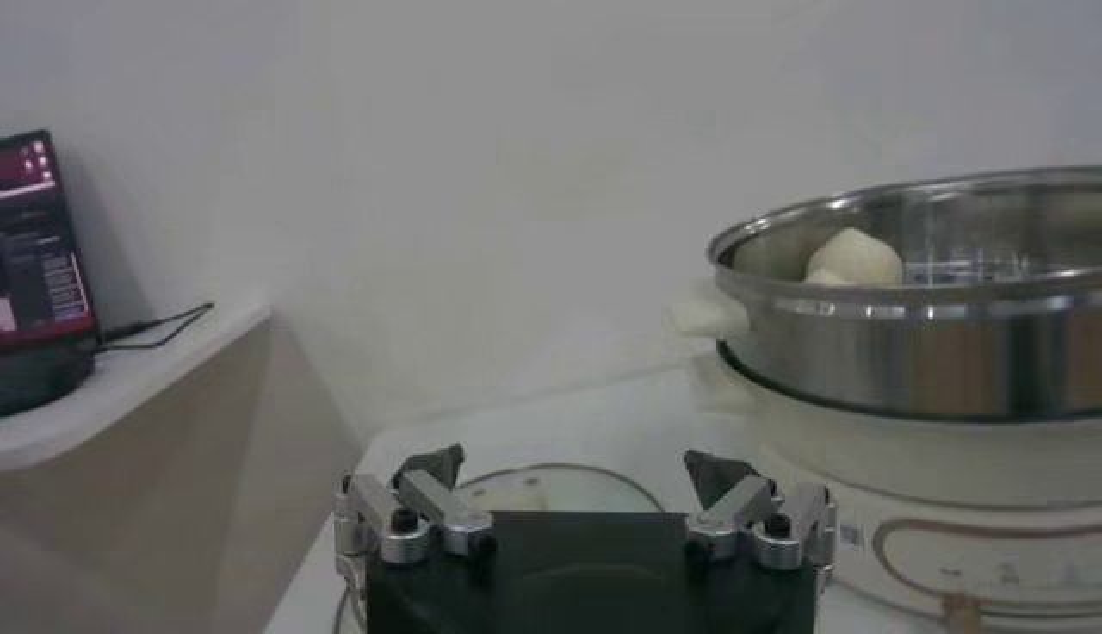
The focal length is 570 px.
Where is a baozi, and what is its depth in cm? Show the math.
Location: (858, 259)
Opposite edges: (811, 255), (898, 258)
Size in pixels = sqrt((898 - 811)^2 + (258 - 255)^2) = 87 px
Actual size ≈ 6.8 cm
Depth = focal length * actual size / size in pixels = 570 * 6.8 / 87 = 44.6 cm
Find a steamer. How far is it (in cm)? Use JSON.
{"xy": [913, 326], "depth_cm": 28.1}
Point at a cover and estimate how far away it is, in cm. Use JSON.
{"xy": [551, 488], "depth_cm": 55.6}
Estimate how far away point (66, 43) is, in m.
0.628
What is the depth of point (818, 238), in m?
0.492
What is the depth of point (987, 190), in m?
0.459
